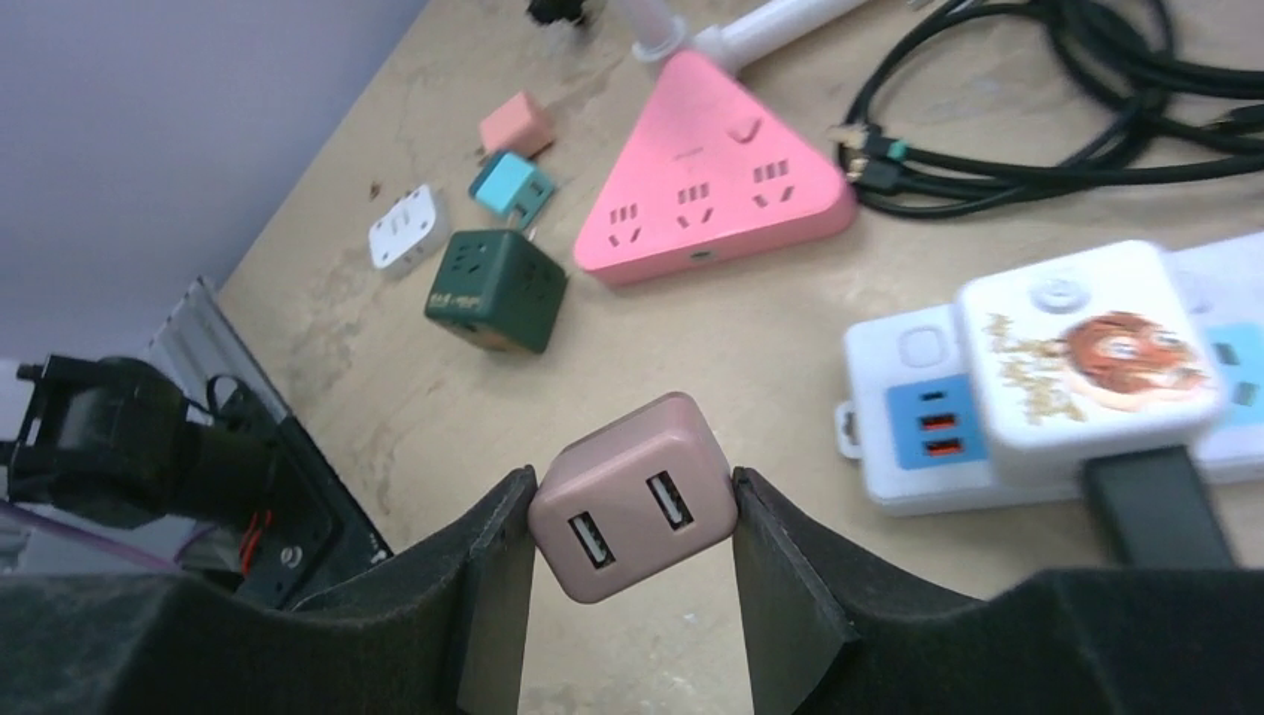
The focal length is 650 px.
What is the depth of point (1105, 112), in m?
0.284
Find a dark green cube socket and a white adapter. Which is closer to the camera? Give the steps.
Dark green cube socket: at (498, 289), depth ≈ 35.3 cm
White adapter: at (410, 231), depth ≈ 47.8 cm
Comparison: 35.3 < 47.8
Closer: dark green cube socket
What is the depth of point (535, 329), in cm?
38.0
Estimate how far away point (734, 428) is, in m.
0.316
